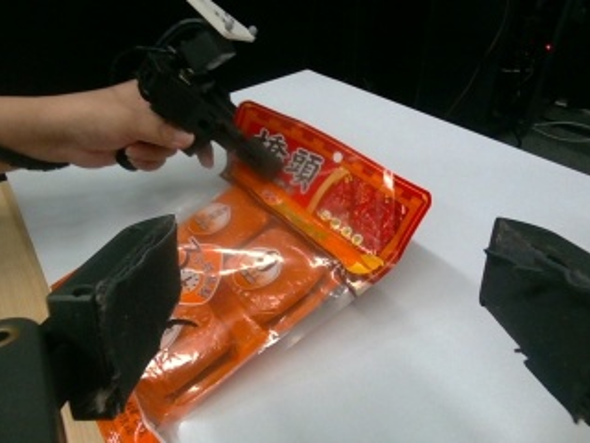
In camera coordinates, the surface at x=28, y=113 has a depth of thirty-two centimetres.
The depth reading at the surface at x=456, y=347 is twenty-seven centimetres.
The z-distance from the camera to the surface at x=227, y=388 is twenty-six centimetres.
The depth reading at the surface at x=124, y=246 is eight centimetres.
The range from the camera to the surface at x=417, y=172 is forty-five centimetres.
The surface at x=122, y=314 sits seven centimetres from the camera.
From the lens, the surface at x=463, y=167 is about forty-five centimetres away.
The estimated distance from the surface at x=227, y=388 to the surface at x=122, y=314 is twenty-one centimetres.
